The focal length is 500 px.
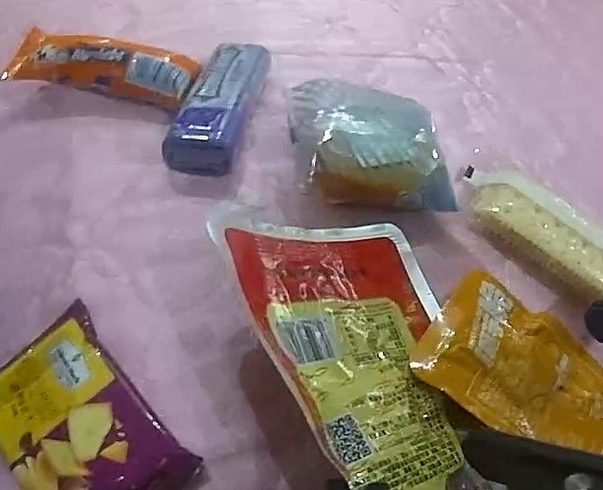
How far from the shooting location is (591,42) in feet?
1.121

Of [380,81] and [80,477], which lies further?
[380,81]

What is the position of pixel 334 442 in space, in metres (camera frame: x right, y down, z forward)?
(0.008, 0.049, 0.118)

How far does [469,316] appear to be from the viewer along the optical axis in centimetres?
14.6

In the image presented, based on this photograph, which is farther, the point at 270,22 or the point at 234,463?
the point at 270,22

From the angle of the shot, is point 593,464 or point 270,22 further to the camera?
point 270,22

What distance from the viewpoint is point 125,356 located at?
0.142 metres

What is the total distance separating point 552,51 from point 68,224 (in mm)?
321

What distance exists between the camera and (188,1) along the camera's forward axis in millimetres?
261

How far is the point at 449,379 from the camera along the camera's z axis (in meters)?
0.133

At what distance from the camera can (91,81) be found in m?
0.209

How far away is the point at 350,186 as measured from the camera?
0.181 metres

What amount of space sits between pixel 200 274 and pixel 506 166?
0.146 m

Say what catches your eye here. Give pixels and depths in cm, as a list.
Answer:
- orange pouch (523, 364): 13.9 cm
- purple chip bag (80, 437): 12.5 cm
- purple box (217, 106): 19.3 cm
- pink tablecloth (507, 65): 27.6 cm
- orange wrapped bar (104, 65): 20.5 cm

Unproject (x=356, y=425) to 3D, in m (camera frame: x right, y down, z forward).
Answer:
(0.014, 0.046, 0.123)

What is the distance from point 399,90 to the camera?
236 mm

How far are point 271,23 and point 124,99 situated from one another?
0.094m
